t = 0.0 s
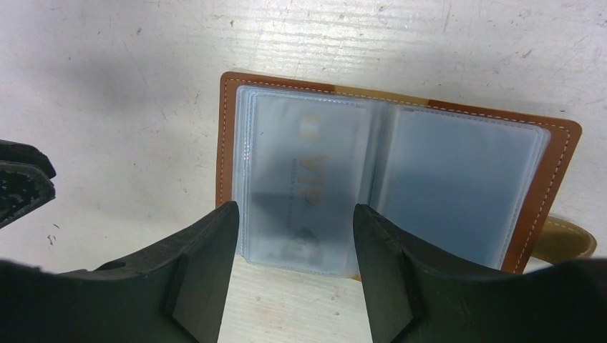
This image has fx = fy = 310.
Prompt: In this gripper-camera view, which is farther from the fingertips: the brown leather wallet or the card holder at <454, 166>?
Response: the brown leather wallet

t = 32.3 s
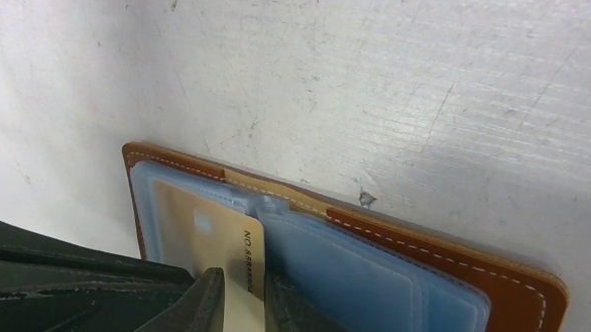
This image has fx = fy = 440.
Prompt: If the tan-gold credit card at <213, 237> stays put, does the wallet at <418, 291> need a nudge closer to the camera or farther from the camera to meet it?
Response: farther

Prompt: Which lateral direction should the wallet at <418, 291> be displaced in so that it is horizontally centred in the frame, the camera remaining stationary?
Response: left

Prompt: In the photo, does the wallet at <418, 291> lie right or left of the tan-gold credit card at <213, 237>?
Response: right

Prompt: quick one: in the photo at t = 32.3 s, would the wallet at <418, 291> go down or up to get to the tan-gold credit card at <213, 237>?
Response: up

